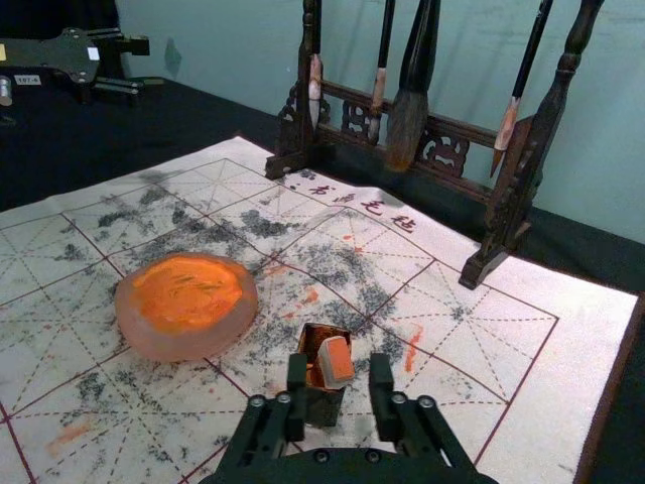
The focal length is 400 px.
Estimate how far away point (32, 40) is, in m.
0.35
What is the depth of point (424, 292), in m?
0.30
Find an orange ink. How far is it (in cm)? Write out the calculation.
Position in the image: (182, 294)
Edges: (132, 295), (242, 295)
Apparent size = 242 − 132 = 110 px
Actual size ≈ 7.7 cm
Distance = focal length × actual size / apparent size = 400 × 7.7 / 110 = 28.0 cm
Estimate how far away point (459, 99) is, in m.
0.44
